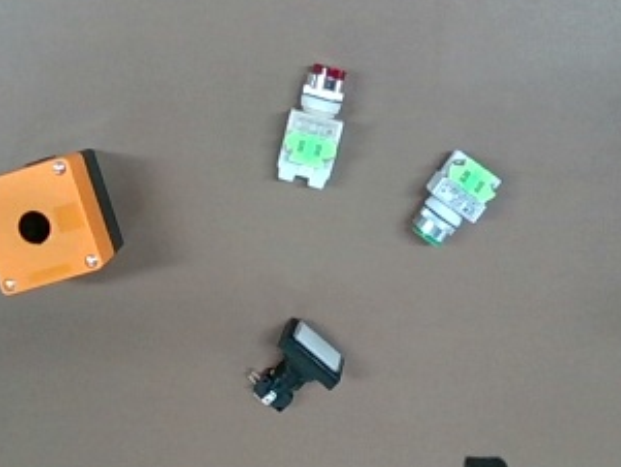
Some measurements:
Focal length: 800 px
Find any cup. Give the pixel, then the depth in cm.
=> I don't see any cup in this image.
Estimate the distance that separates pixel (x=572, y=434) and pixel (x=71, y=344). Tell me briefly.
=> The real-world distance between pixel (x=572, y=434) and pixel (x=71, y=344) is approximately 38.0 centimeters.
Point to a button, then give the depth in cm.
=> (x=312, y=129), 53.6 centimeters
